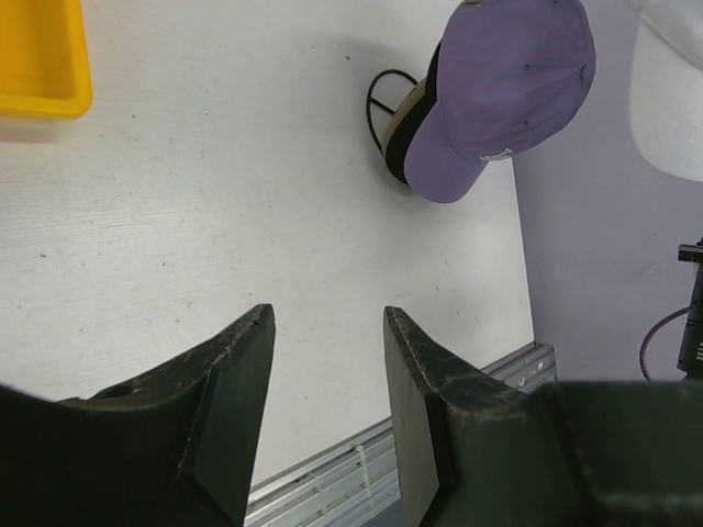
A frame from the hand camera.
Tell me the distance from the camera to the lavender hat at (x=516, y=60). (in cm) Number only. 41.4
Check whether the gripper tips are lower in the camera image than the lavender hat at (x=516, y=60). yes
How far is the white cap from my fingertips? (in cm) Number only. 35.7
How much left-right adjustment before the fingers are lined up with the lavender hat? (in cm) 17.1 to the right
